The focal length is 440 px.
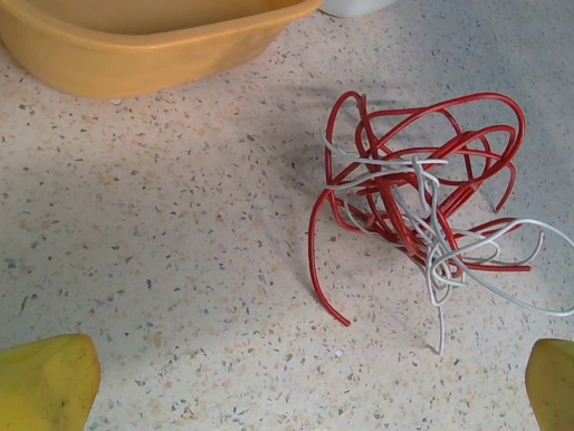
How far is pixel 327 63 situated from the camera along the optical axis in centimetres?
28.9

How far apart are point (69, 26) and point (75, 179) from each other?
2.84 inches

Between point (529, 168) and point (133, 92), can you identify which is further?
point (529, 168)

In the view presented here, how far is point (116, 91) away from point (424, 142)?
0.691 ft

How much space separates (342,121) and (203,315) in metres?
0.151

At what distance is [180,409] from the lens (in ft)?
0.624

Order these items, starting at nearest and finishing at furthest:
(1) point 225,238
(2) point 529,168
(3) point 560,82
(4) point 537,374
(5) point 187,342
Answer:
(4) point 537,374, (5) point 187,342, (1) point 225,238, (2) point 529,168, (3) point 560,82

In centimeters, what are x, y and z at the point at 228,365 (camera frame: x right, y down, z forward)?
(-2.7, 7.0, 20.4)

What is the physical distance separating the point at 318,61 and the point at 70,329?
0.696 feet

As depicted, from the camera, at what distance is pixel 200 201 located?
22.1cm

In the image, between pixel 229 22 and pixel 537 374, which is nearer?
pixel 537 374

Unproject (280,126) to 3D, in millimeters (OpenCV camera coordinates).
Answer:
(-3, -53, 257)

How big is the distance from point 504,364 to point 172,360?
21.6cm

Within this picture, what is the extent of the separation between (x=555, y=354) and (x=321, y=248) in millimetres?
166

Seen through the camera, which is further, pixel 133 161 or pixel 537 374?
pixel 133 161

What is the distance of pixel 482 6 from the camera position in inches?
16.00

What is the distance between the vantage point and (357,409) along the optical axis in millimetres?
227

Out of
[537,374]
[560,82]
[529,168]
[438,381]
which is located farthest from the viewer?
[560,82]

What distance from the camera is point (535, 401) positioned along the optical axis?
0.090 metres

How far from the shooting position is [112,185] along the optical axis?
0.669 feet

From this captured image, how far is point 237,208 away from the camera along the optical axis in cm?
22.9

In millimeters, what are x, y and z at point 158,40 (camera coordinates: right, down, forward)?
(-48, -64, 160)

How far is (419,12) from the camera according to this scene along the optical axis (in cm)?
35.5
